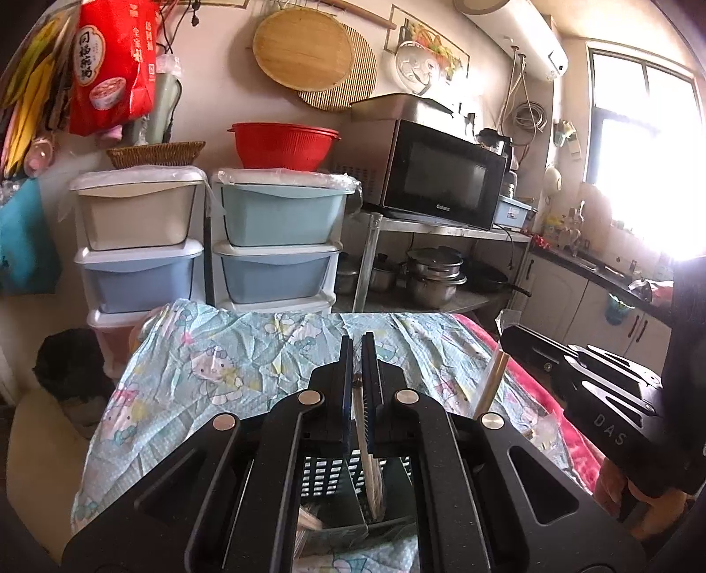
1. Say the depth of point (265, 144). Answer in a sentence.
Point (265, 144) sits about 55.3 cm away.
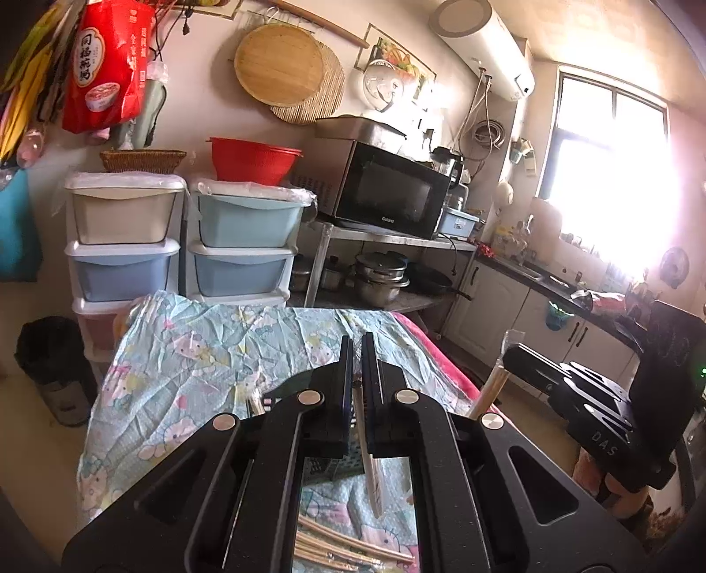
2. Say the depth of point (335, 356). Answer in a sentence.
Point (335, 356) sits about 58.9 cm away.
